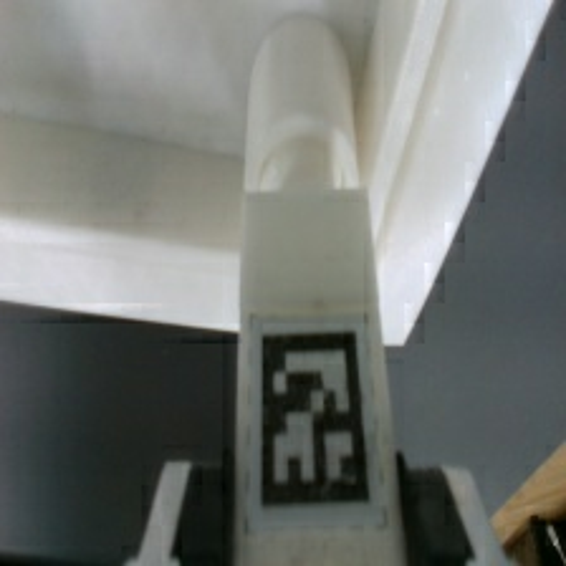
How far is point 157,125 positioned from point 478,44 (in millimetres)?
99

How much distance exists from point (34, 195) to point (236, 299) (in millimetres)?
66

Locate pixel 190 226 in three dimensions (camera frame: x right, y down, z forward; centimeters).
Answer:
(-3.2, -1.0, 13.1)

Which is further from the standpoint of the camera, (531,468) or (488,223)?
(531,468)

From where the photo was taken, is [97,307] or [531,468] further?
[531,468]

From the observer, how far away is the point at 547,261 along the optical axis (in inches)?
7.02

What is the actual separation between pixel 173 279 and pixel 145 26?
46 millimetres

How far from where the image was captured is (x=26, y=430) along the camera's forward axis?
0.25 meters

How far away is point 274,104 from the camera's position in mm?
107

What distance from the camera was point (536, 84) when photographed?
0.14 meters

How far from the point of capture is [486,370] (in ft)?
0.72

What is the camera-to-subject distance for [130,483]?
0.962 ft

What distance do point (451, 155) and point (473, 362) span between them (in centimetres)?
13.0

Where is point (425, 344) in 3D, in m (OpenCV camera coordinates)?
(0.072, 0.019, 0.208)

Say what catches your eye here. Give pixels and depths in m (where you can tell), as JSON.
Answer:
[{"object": "white panel", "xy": [114, 216], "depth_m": 0.128}, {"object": "leg", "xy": [309, 241]}]

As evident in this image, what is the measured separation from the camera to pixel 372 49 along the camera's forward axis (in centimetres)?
12.0

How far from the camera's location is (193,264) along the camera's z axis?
133mm

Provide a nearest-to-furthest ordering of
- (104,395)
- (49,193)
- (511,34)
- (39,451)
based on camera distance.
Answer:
(511,34), (49,193), (104,395), (39,451)
